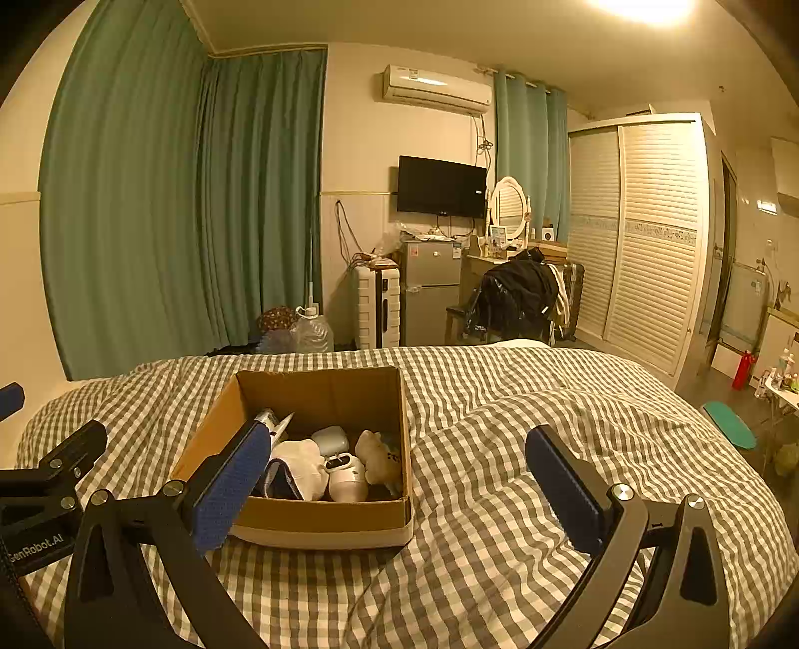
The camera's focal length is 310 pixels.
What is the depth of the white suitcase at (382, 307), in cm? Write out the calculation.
Physical size ≈ 27.9 cm
Edges: (357, 308), (399, 307)
Apparent size = √((399 − 357)² + (308 − 307)²) = 42 px
Distance from the camera = focal length × physical size ÷ apparent size = 310 × 27.9 ÷ 42 = 205.9 cm
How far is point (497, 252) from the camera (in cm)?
227.9
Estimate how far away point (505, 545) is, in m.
0.21
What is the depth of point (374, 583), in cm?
21.7
